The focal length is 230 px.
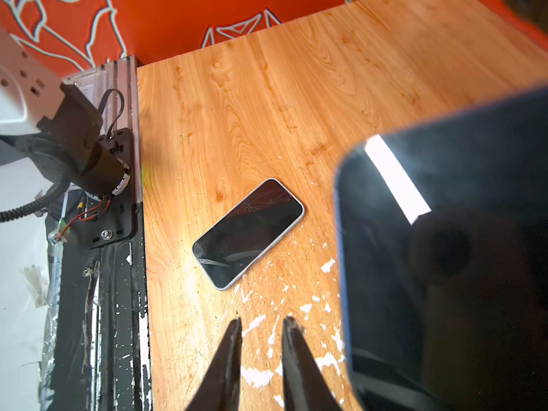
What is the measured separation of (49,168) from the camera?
0.253 metres

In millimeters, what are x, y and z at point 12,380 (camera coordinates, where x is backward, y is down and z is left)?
(-261, 193, 309)

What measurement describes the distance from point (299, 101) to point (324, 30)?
19.6cm

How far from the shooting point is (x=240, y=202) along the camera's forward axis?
1.057 feet

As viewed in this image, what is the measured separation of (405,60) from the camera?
0.427 meters

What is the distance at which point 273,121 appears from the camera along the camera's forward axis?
1.281ft

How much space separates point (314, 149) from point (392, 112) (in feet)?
0.469

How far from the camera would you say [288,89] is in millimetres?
417

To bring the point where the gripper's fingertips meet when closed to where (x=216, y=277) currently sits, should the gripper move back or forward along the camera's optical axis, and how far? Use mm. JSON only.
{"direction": "forward", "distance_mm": 189}

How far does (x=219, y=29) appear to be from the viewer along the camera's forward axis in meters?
0.514

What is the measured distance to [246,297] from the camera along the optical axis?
0.928ft

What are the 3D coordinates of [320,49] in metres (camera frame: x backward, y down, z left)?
(-0.454, -0.289, -0.092)

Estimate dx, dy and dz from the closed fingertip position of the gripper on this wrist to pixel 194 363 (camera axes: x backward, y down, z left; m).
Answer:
(-0.163, 0.118, 0.084)

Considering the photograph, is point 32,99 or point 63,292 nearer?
point 32,99

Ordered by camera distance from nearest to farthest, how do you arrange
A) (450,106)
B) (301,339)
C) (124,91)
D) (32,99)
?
(301,339)
(32,99)
(450,106)
(124,91)

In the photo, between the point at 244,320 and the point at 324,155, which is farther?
the point at 324,155

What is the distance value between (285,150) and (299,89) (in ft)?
0.421

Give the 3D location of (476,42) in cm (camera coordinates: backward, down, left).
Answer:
(-43.2, -27.9, -36.8)

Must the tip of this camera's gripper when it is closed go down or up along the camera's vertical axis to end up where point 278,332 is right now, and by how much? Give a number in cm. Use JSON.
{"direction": "down", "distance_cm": 8.7}

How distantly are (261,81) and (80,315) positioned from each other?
440mm

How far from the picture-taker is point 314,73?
1.407ft

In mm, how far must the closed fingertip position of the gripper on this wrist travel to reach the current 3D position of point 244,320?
197

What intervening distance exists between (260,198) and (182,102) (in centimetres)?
25.4

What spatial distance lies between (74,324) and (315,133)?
41.5 cm

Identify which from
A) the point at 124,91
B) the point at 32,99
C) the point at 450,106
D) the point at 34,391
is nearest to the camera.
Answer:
the point at 32,99

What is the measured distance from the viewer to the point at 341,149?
14.11 inches

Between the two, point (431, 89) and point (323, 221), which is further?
point (431, 89)
